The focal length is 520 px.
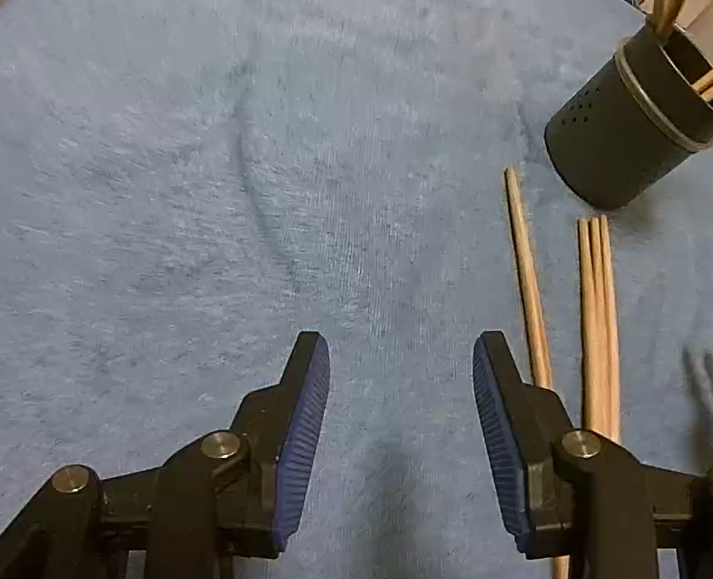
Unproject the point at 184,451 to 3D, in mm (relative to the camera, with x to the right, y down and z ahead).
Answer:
(-30, 28, 82)

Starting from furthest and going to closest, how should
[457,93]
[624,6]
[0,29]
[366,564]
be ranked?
[624,6] → [457,93] → [0,29] → [366,564]

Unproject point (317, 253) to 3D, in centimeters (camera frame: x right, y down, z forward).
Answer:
(-1.5, -1.4, 20.4)

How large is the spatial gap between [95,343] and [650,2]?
116.5 centimetres

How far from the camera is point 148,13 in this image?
0.22 meters

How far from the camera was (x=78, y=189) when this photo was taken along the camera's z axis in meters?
0.17

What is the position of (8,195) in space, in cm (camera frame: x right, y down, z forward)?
(-13.4, -3.0, 16.2)

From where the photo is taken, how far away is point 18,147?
17.0 cm

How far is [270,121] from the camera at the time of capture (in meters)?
0.22

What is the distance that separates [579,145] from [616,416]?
0.505 feet

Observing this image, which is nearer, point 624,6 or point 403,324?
point 403,324

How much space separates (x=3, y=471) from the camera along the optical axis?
127 mm

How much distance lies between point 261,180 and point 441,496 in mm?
144

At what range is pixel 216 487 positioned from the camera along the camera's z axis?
0.08 metres

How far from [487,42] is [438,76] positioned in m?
0.07

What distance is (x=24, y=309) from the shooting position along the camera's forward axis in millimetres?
151

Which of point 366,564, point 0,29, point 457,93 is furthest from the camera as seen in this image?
point 457,93

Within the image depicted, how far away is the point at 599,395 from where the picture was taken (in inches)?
8.57

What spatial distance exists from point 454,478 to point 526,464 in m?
0.12

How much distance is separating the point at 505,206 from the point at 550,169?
2.19 inches

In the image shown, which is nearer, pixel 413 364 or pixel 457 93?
pixel 413 364

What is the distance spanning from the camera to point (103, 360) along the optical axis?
0.512 ft

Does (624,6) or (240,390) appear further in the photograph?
(624,6)
